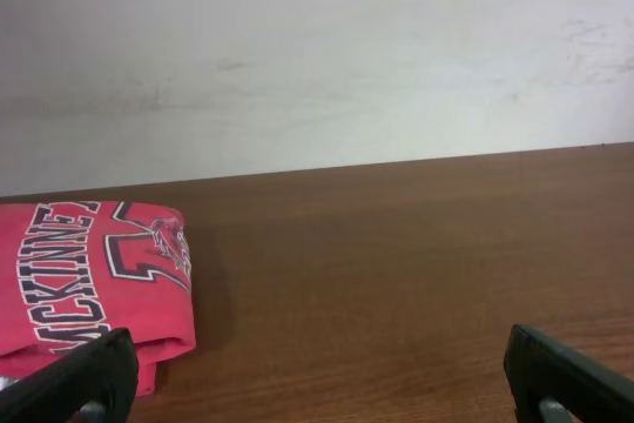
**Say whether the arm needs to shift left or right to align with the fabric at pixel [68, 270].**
Confirmed: left.

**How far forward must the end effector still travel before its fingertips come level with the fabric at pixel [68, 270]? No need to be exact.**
That'd be 16 centimetres.

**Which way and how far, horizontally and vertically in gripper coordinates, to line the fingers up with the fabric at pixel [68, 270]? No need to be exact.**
It's 19 centimetres left and 9 centimetres down in the gripper's frame.

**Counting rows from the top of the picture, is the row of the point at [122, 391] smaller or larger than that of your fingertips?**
The row number is larger for the point at [122, 391].

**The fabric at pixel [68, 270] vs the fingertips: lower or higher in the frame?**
In the frame, the fabric at pixel [68, 270] appears higher than the fingertips.

